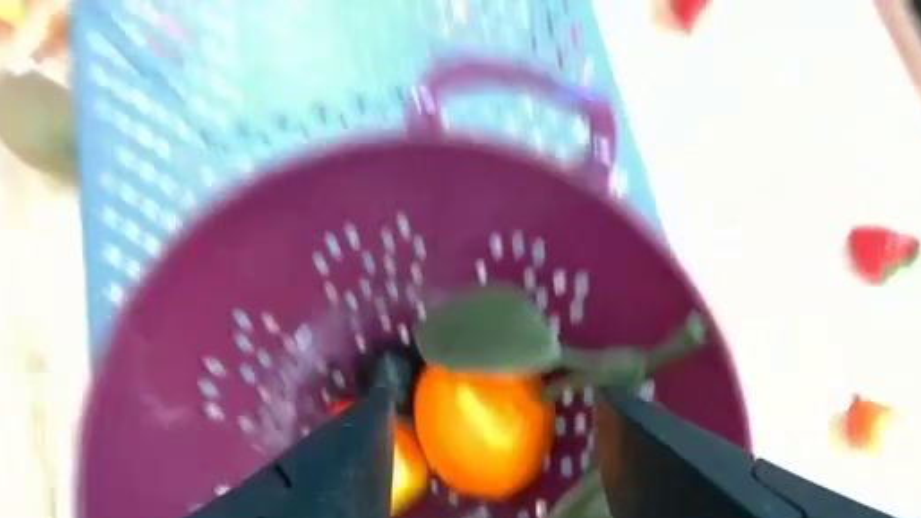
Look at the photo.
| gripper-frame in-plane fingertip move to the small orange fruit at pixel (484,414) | 2 millimetres left; 23 millimetres down |
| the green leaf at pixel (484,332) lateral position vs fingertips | 2 millimetres left |
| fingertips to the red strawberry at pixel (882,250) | 310 millimetres |
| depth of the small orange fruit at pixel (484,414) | 158 millimetres |
